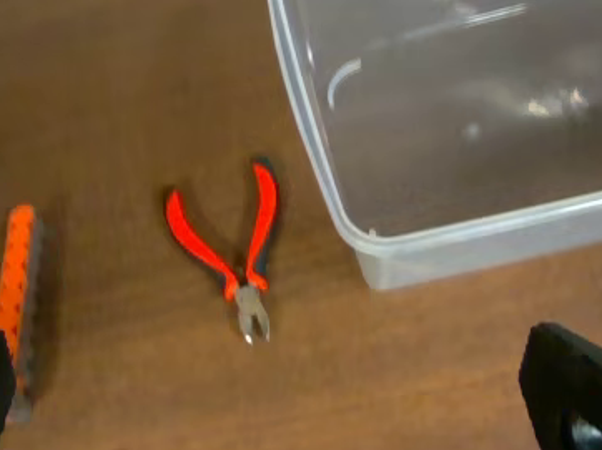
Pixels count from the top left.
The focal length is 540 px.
Question: Which side of the fingers is the container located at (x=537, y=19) on, and how far over (m)?
Answer: right by 0.177

Question: tcp to the container along the approach axis, how far
Give it in m. Digits only.
Answer: 0.292

Question: Please report the up or down distance, in the wrist camera image, between the gripper's pointing line and the container. Give it in m.
Answer: up by 0.002

